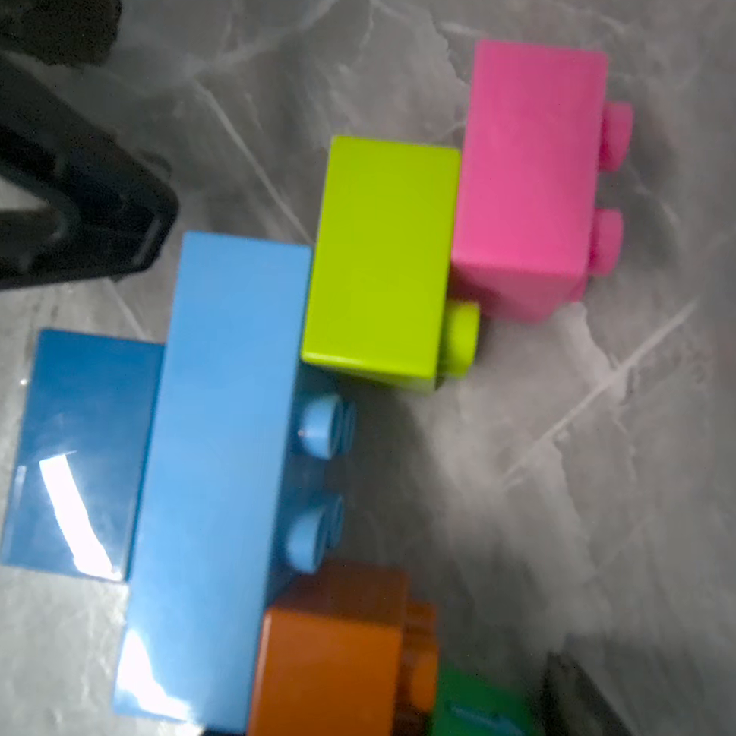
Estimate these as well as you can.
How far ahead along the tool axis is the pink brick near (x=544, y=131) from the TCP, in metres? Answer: 0.020m
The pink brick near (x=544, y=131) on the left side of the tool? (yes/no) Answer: No
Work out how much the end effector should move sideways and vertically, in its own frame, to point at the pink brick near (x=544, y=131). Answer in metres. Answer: 0.020m right and 0.087m up
